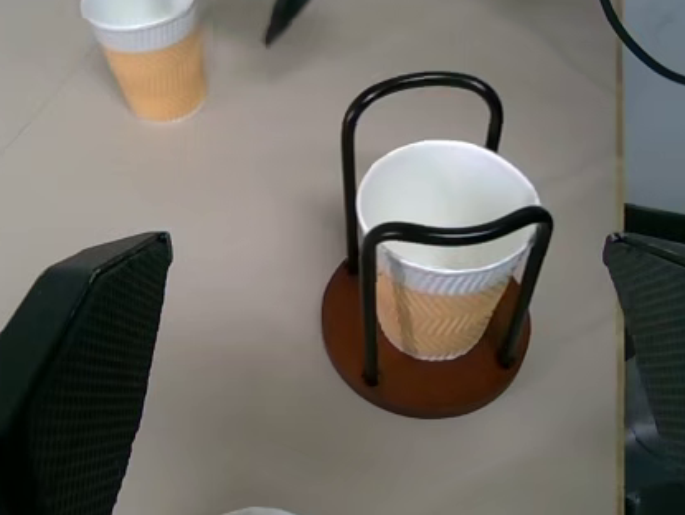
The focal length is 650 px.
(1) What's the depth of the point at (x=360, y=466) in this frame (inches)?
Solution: 11.7
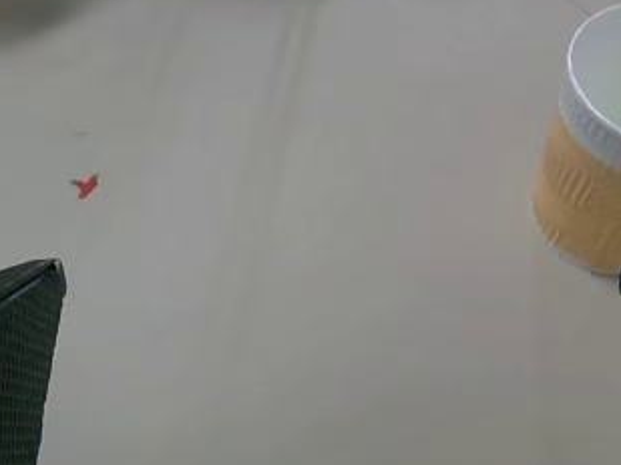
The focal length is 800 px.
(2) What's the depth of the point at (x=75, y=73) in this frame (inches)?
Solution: 14.4
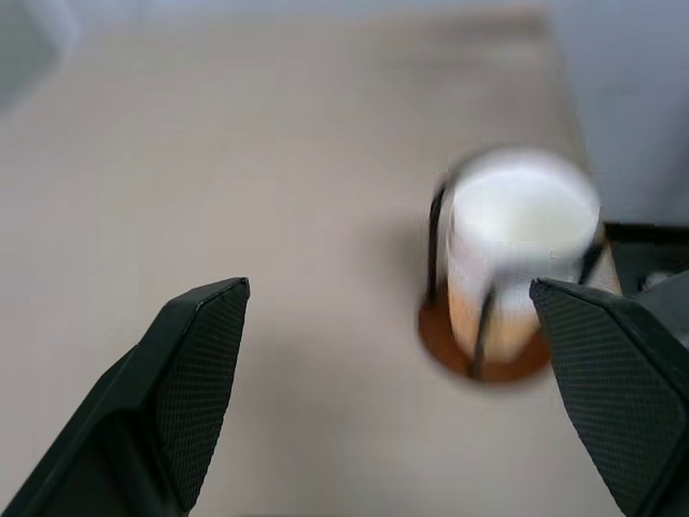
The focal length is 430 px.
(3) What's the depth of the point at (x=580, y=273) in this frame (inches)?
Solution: 9.1
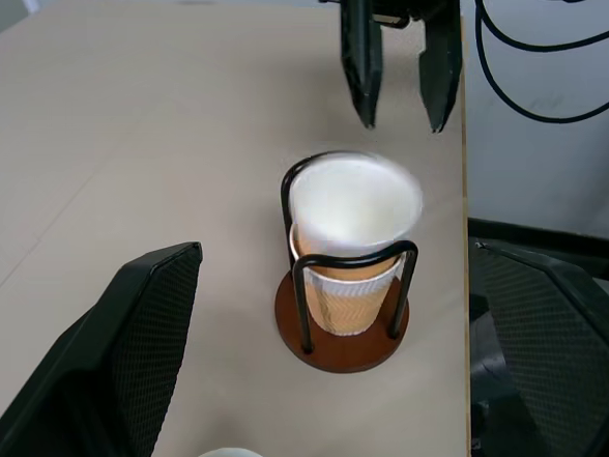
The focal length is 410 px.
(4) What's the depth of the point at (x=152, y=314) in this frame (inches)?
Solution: 2.8
